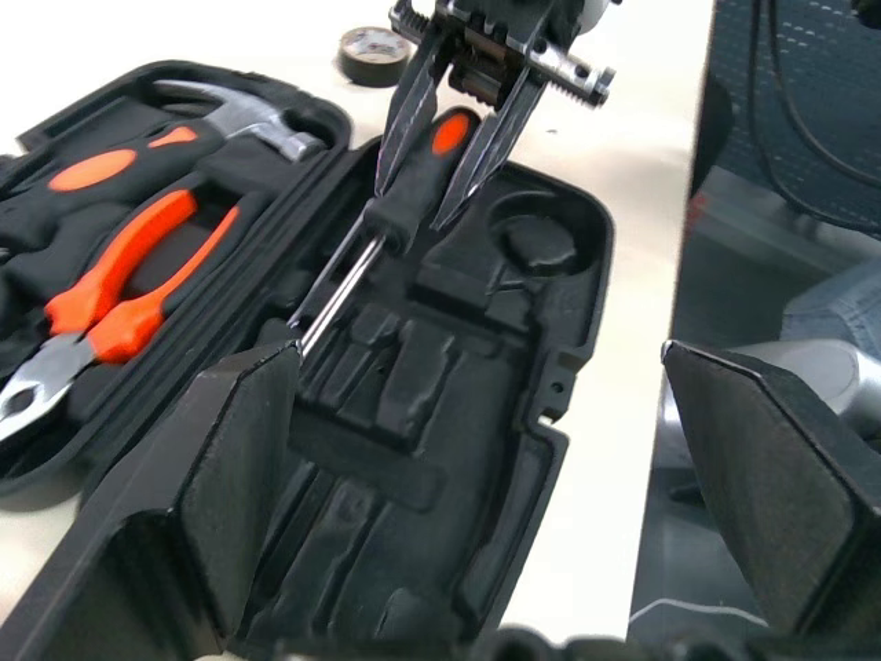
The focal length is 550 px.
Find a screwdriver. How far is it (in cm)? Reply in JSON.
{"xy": [393, 216], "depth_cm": 23.7}
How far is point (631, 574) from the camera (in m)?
0.223
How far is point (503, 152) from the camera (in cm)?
24.7
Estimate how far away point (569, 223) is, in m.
0.286
